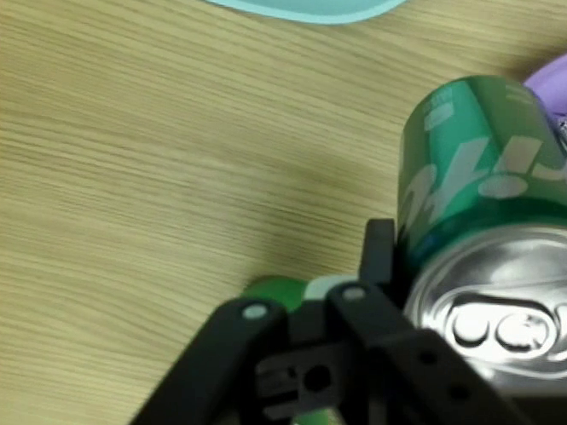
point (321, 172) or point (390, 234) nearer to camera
point (390, 234)
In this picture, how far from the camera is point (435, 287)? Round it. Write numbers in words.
thirteen centimetres
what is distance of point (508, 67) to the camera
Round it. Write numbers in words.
twenty-nine centimetres
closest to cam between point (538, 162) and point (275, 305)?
point (275, 305)
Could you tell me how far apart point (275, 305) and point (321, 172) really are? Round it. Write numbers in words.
twenty-two centimetres
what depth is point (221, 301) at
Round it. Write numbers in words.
thirty-nine centimetres
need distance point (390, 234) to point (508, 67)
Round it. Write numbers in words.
eighteen centimetres
